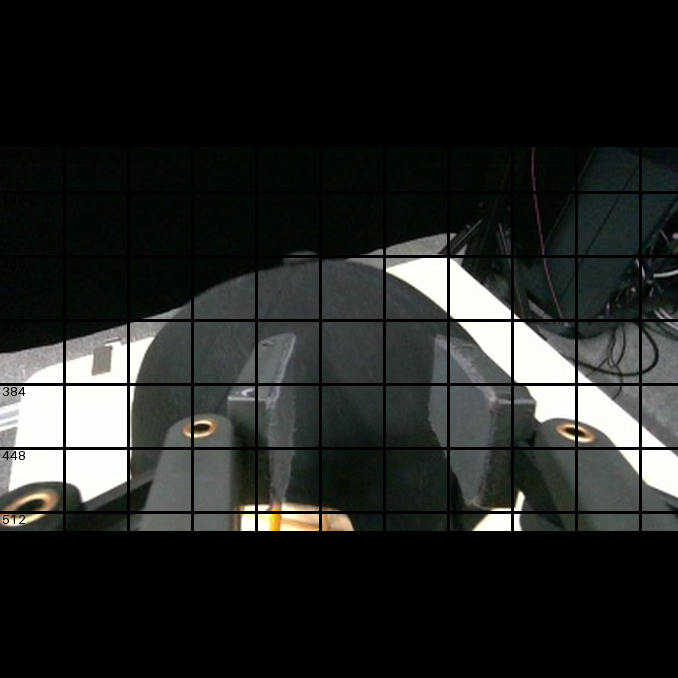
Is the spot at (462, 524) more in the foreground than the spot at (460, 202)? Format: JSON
{"answer": true}
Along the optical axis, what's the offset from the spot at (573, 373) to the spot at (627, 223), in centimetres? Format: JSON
{"answer_cm": 65.4}
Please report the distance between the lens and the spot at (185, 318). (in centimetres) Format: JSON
{"answer_cm": 16.0}
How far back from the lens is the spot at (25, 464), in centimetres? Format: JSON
{"answer_cm": 36.6}
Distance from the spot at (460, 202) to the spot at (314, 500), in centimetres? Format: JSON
{"answer_cm": 138.0}
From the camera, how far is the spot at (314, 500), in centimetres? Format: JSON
{"answer_cm": 12.9}
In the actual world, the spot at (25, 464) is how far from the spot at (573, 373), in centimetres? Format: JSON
{"answer_cm": 59.8}
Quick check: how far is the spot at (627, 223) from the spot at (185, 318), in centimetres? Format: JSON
{"answer_cm": 133.9}
